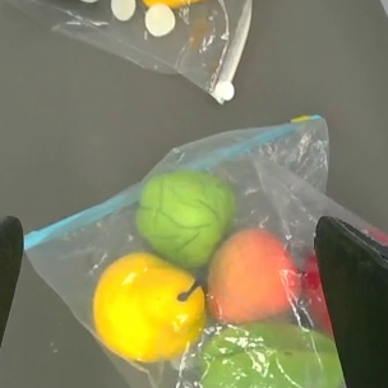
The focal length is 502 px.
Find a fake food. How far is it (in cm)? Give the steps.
Position in the image: (146, 307)
Edge pixels: (97, 285), (197, 337)
Apparent span = sqrt((197 - 97)^2 + (337 - 285)^2) = 113 px
True span ≈ 7.5 cm
Depth = focal length * true span / apparent span = 502 * 7.5 / 113 = 33.3 cm
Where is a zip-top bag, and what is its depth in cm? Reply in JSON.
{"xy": [282, 166], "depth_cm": 41.9}
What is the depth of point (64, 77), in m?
0.460
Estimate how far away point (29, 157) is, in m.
0.429
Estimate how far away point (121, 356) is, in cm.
33.3
